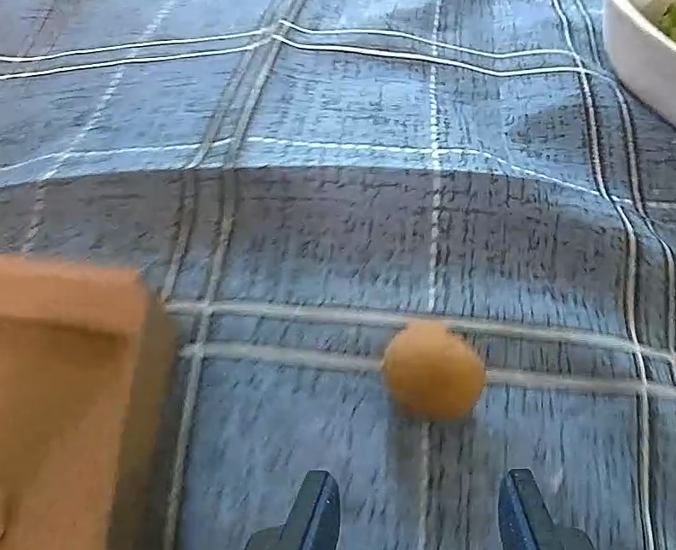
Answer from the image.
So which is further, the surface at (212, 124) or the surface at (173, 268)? surface at (212, 124)
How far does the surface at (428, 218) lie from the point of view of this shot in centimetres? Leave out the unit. 17.6
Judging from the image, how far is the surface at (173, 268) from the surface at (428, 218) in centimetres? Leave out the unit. 8.9
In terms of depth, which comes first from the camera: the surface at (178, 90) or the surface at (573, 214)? surface at (573, 214)
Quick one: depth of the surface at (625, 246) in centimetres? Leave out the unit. 16.4
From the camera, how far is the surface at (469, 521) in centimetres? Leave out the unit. 13.0
